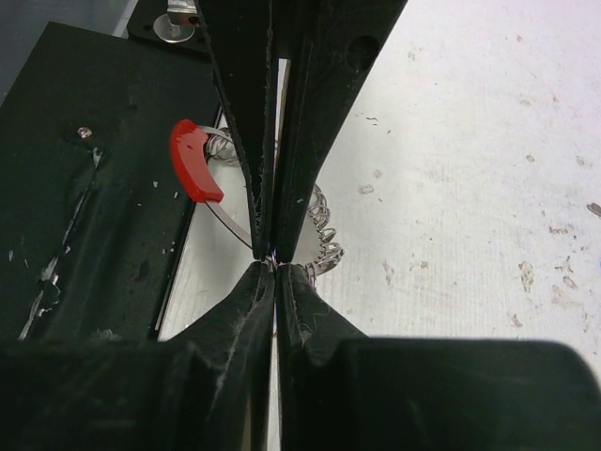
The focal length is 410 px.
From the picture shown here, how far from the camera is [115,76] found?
27.8 centimetres

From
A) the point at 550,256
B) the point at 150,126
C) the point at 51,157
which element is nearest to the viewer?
the point at 51,157

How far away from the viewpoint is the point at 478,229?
28.9 centimetres

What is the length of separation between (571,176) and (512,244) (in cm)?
9.1

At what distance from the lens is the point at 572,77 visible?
0.38 m

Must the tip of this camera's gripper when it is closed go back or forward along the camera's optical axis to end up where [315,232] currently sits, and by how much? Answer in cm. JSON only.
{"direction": "forward", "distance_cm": 11.1}

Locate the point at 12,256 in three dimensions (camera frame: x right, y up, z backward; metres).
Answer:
(-0.160, -0.017, -0.218)

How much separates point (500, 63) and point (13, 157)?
0.39m

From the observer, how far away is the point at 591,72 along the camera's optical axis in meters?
0.38

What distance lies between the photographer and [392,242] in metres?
0.27

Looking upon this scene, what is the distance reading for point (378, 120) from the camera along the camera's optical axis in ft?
1.02

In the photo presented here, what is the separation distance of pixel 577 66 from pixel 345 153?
26.2 centimetres

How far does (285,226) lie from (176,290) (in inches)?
4.82

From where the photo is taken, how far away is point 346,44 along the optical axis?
0.10 m

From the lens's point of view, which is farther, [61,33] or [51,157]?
[61,33]

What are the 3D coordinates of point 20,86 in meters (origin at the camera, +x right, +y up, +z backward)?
(-0.187, 0.092, -0.261)

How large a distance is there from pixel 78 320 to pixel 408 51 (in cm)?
32.0

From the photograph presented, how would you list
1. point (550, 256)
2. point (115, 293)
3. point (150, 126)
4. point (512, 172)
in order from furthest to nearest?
point (512, 172), point (550, 256), point (150, 126), point (115, 293)

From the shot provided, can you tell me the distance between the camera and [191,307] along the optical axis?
0.748 feet

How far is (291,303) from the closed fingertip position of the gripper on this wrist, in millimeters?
45

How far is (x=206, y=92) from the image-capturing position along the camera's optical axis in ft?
0.95

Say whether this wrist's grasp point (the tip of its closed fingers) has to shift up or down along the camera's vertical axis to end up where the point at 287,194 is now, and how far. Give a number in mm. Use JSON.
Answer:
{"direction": "up", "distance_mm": 27}

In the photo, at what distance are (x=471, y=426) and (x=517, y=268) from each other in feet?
0.94

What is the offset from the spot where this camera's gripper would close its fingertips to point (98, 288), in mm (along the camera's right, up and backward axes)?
(-103, -17, -72)

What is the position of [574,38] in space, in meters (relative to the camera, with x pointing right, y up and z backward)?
(0.263, 0.180, -0.400)

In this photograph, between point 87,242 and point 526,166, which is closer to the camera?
point 87,242

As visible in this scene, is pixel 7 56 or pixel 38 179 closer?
pixel 38 179
